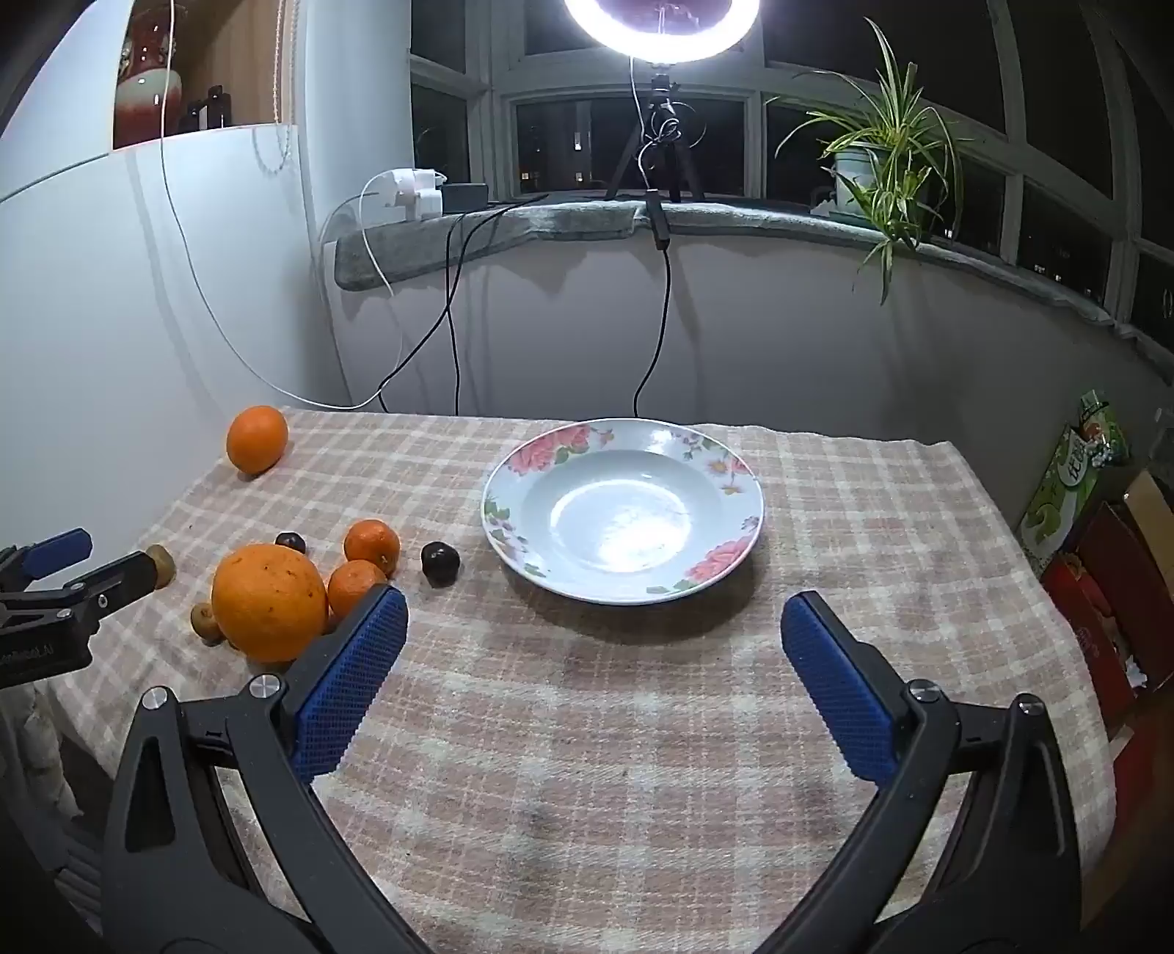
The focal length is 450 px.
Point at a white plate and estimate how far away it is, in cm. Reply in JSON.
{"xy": [726, 470], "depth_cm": 30.3}
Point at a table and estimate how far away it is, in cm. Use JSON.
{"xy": [660, 734], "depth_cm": 17.8}
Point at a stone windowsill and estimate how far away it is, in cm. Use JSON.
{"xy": [734, 219], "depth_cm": 41.7}
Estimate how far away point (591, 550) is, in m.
0.278
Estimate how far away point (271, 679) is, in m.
0.063
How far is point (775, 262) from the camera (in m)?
0.437
